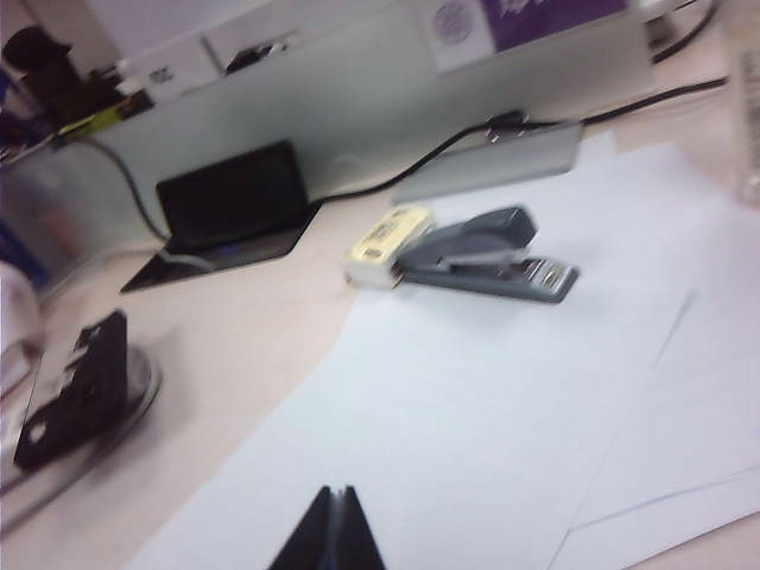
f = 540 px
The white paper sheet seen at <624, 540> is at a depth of 8.4in.
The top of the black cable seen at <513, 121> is 0.7in above the table.
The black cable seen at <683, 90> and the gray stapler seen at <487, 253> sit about 10.8in from each other.
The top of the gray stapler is 2.2in above the table.
